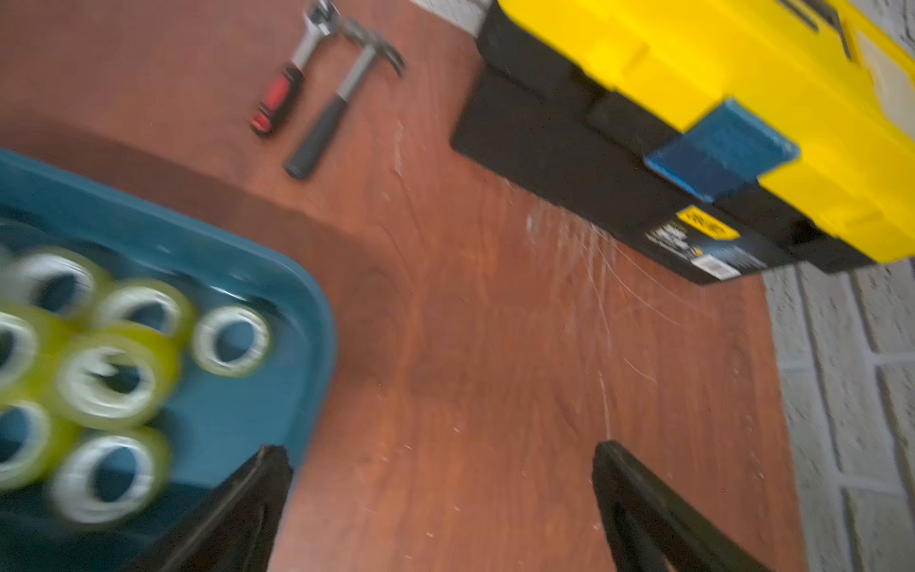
Compared with the fingertips, the tape roll at <220, 318> sits off to the side by 14.0 centimetres to the left.
The along-axis distance from the fingertips to the tape roll at <220, 318> works out to 10.3 centimetres.
